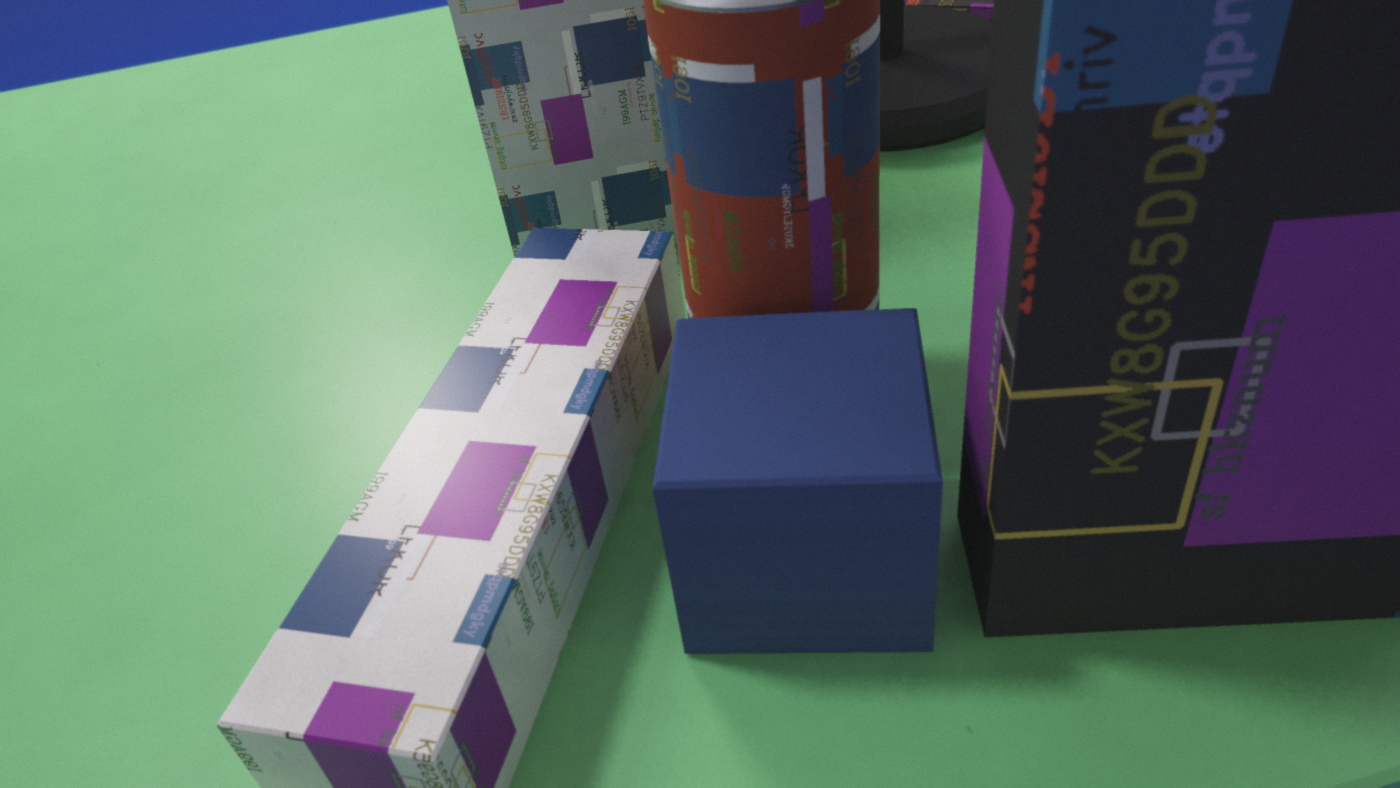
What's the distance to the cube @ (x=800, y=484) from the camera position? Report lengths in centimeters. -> 21.1 centimetres.
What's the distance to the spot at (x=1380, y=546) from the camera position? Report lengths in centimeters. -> 22.2 centimetres.
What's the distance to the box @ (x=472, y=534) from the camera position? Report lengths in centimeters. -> 23.7 centimetres.
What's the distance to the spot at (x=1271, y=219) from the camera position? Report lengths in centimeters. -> 17.2 centimetres.
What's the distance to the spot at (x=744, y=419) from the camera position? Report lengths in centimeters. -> 22.6 centimetres.
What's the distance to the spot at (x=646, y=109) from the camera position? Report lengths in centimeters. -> 35.5 centimetres.
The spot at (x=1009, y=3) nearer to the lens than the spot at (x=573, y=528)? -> Yes.
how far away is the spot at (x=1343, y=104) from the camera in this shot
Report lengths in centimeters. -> 15.9 centimetres.
